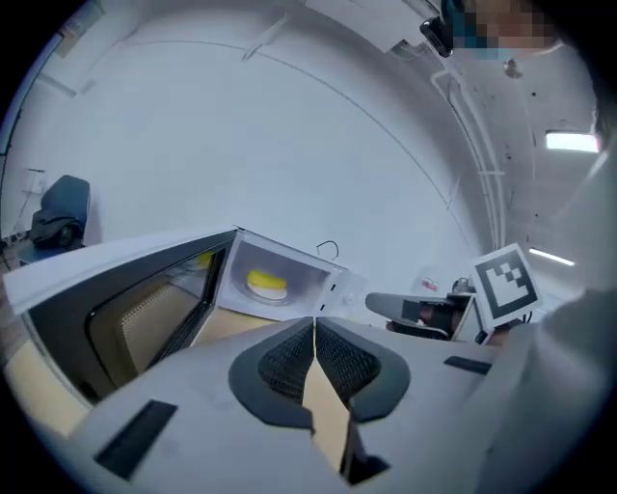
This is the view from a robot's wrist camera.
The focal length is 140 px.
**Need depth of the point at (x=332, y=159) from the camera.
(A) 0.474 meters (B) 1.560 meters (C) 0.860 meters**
C

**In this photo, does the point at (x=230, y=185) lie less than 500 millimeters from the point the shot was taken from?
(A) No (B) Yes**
A

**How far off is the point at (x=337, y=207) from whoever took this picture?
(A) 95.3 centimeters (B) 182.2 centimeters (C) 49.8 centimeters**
A

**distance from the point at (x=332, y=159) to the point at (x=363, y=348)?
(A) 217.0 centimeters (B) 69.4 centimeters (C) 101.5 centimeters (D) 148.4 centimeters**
C

